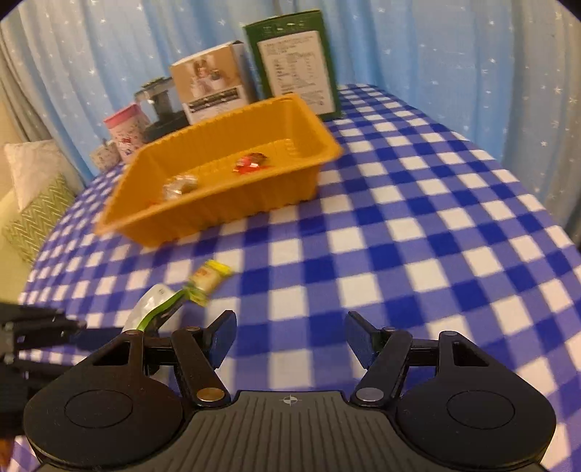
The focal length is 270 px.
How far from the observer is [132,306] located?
0.787 feet

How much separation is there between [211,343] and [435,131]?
409 millimetres

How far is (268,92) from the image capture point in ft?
1.281

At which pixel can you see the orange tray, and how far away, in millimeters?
(232, 203), 268 millimeters

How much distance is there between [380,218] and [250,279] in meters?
0.134

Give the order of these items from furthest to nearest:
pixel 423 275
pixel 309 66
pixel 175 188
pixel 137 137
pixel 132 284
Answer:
1. pixel 137 137
2. pixel 309 66
3. pixel 175 188
4. pixel 132 284
5. pixel 423 275

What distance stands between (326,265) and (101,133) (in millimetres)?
1236

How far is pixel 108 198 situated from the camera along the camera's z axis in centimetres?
44.8

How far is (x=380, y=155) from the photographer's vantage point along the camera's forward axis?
323 mm

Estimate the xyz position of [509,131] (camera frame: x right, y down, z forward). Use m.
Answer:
(0.728, -0.398, 0.612)

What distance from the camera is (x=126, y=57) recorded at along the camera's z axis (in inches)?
24.55

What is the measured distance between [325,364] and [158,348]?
0.118 metres

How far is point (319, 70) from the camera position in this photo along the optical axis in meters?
0.370

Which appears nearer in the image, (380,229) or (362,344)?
(362,344)

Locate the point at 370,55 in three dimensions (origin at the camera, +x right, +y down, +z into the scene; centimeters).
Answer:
(21.9, -53.7, 57.6)

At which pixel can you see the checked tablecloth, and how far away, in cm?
[417,236], 22.1 cm

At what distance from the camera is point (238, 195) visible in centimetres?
25.9

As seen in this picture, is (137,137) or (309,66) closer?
(309,66)

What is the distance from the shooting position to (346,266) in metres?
0.218
